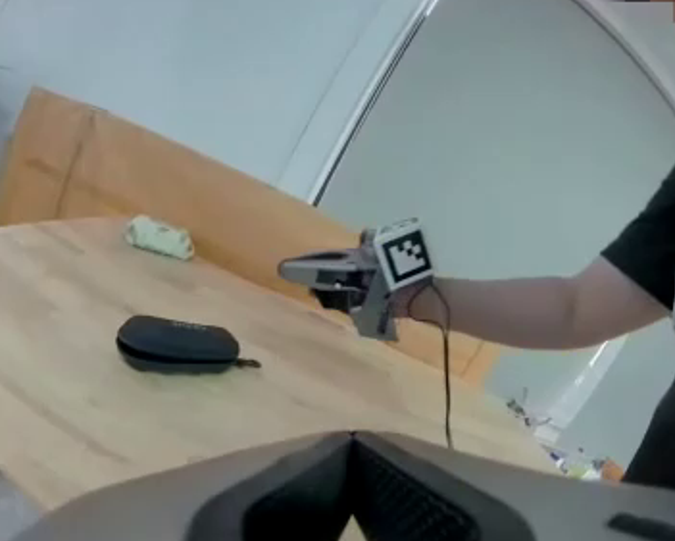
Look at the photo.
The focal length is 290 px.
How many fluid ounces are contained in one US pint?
16 fluid ounces.
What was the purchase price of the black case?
The photo does not indicate its price.
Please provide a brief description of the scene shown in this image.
A person's arm extends a handheld gripper bearing a black-and-white square marker over a light wooden table on which a dark zippered case and a pale green bundle rest.
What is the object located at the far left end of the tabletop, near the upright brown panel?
It is a small, pale green, roll-shaped item that appears to be wrapped or folded.
Pixel (383, 31) is further than the case near (179, 345) by how much, in meters? Tell me briefly.
Around 0.408 metres, I think.
